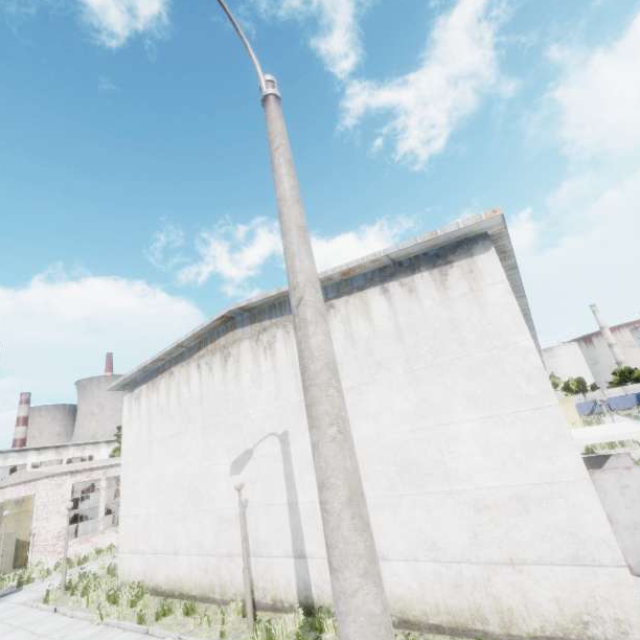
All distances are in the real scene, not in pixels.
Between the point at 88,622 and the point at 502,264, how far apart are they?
17111 mm

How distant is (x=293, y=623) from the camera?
8232 mm

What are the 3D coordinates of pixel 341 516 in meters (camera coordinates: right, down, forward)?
(0.17, 1.60, 2.76)

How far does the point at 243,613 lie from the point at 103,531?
58.6 ft

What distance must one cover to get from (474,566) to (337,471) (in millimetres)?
6215

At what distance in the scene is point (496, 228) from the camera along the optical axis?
25.8 ft

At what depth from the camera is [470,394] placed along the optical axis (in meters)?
7.50

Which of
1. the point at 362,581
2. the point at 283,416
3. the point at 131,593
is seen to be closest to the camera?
the point at 362,581

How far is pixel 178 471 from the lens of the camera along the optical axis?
12533 mm

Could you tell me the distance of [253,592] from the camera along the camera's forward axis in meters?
9.71

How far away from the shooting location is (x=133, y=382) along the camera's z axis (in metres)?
15.5

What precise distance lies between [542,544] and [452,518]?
1.59 meters

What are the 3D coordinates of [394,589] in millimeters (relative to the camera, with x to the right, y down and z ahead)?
(1674, 6046, 7647)

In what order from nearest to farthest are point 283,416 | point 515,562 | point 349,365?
point 515,562 → point 349,365 → point 283,416

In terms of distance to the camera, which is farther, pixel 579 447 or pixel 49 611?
pixel 579 447

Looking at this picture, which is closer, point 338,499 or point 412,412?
point 338,499

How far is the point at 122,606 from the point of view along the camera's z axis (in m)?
11.0

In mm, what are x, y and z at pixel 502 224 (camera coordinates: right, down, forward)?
(4180, -2202, 7697)

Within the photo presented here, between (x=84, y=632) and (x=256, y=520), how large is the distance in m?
6.11

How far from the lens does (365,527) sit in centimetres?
279

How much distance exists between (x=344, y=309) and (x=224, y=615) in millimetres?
8912

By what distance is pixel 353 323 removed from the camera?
31.1 ft
